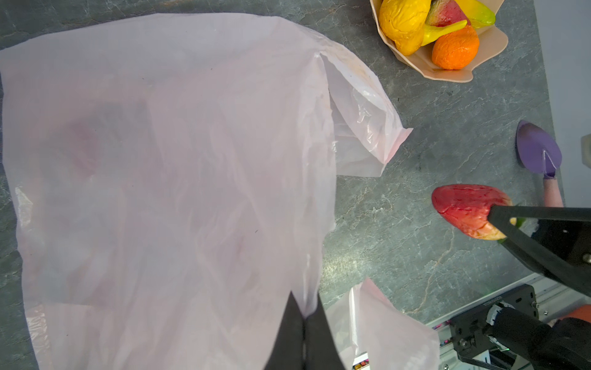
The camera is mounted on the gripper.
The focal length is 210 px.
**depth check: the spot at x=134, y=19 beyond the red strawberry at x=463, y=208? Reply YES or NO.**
YES

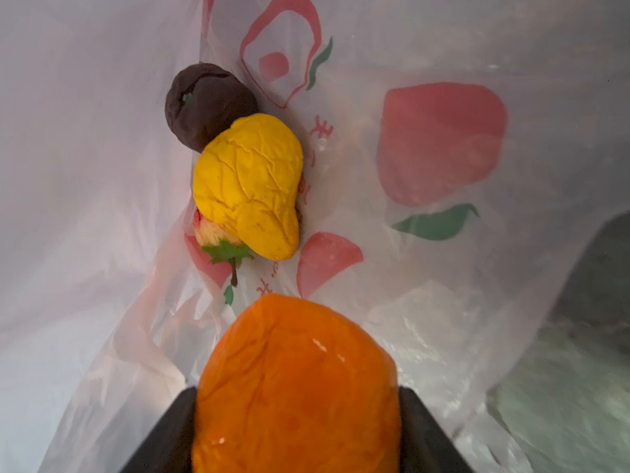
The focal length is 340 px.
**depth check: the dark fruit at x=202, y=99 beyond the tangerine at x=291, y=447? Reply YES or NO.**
YES

